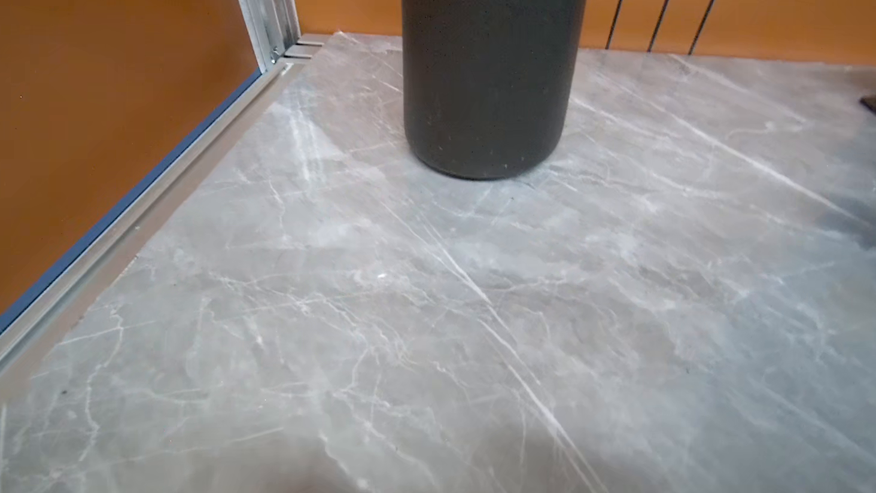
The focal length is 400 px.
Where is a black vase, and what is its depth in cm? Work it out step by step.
Location: (484, 61)
Edges: (402, 64), (574, 64)
Size in the image = 574 - 402 = 172 px
True size ≈ 9.1 cm
Depth = focal length · true size / size in the image = 400 · 9.1 / 172 = 21.2 cm
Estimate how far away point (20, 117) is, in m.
0.24
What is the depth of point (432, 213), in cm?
22.5
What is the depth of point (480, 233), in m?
0.21
